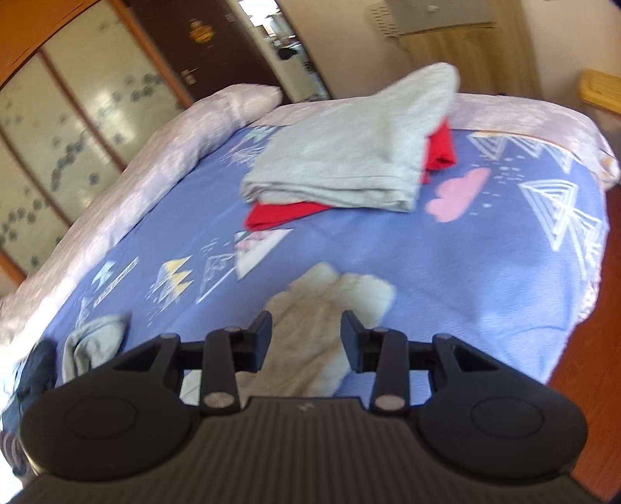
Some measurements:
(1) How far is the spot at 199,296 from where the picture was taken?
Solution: 36.9 centimeters.
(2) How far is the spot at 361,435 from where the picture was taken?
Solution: 4.6 centimeters.
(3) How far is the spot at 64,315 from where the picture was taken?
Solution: 65.7 centimeters.
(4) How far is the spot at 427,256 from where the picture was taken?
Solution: 22.5 centimeters.
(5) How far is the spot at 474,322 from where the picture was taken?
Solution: 16.7 centimeters.
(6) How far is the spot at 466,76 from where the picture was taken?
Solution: 73.4 centimeters.
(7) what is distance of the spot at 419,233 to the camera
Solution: 24.7 centimeters.
